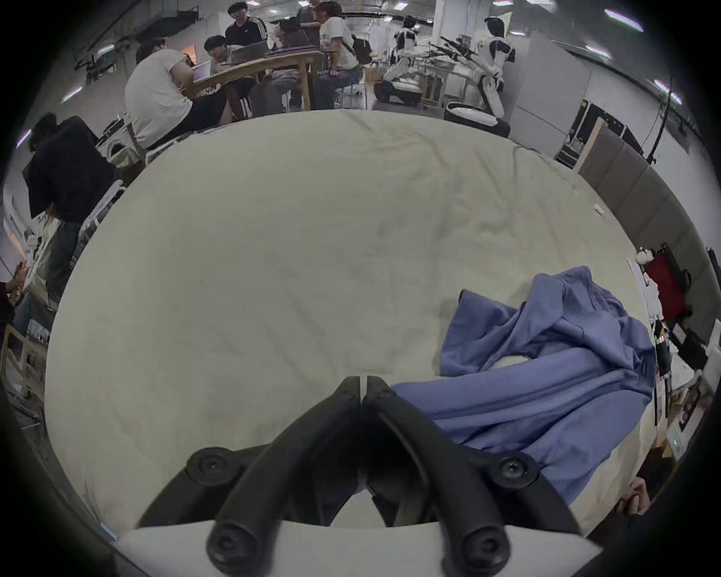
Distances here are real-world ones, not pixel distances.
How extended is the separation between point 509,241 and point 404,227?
0.16 meters

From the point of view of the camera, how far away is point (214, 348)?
0.559ft

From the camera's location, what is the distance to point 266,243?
23.8 cm

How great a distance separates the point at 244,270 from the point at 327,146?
1.089ft

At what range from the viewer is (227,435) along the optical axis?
0.431 feet

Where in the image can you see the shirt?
(547, 382)

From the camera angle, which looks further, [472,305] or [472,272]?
[472,272]

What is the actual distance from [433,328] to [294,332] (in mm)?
128

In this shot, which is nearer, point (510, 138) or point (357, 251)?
point (357, 251)

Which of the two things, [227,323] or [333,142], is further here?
[333,142]

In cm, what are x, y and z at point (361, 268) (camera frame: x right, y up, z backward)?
(0.0, 2.1, -22.2)

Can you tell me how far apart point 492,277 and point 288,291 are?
23.1cm

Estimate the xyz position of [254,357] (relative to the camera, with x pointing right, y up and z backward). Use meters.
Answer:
(-0.095, -0.061, -0.170)

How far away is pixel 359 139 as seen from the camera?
40.9cm

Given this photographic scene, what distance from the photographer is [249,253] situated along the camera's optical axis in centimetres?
22.9

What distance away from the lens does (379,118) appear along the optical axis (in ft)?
1.68

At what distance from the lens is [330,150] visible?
0.37 m

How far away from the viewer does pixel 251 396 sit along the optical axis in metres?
0.15
